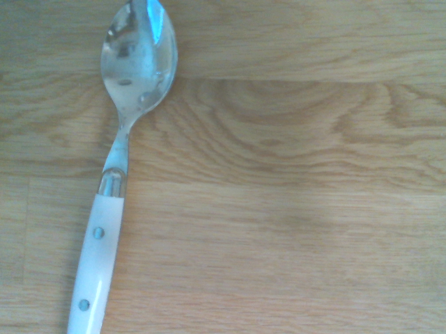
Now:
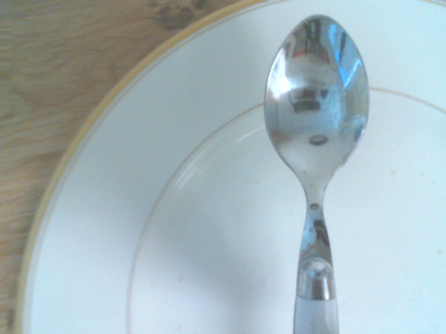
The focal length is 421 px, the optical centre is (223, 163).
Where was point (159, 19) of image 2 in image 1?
out of view
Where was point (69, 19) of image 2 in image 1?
out of view
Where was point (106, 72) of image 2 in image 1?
out of view
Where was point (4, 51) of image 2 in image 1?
out of view
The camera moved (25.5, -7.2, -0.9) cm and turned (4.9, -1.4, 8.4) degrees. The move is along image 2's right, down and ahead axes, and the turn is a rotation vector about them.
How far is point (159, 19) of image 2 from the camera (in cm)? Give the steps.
In image 1: out of view, so can't triangulate
Depth ≈ 21.6 cm
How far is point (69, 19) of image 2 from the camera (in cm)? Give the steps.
In image 1: out of view, so can't triangulate
Depth ≈ 21.8 cm
